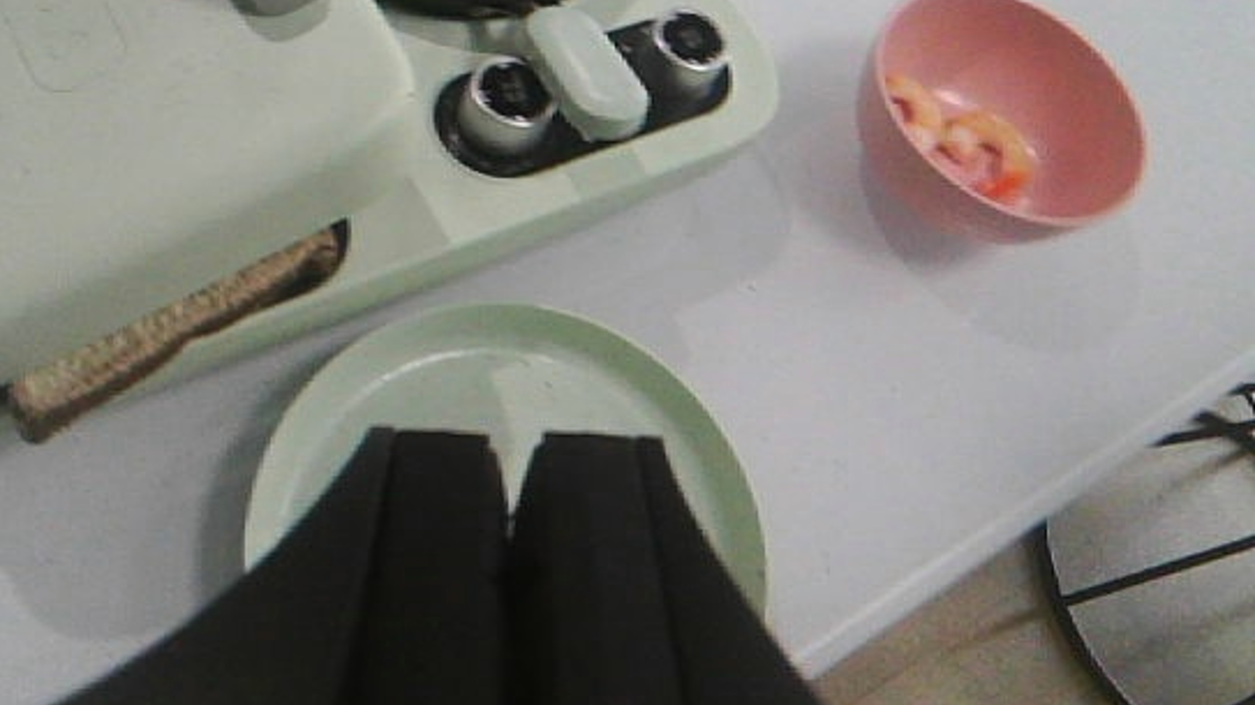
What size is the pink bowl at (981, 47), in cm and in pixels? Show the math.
Actual size: about 13.4 cm
Opposite edges: (866, 75), (1142, 167)
Apparent size = sqrt((1142 - 866)^2 + (167 - 75)^2) = 291 px
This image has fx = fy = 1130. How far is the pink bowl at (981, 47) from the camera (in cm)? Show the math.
Distance = focal length * actual size / apparent size = 1130 * 13.4 / 291 = 52.0 cm
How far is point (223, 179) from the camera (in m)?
0.32
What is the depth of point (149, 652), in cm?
7.7
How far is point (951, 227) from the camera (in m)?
0.51
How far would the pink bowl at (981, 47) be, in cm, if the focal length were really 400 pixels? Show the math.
Distance = focal length * actual size / apparent size = 400 * 13.4 / 291 = 18.4 cm
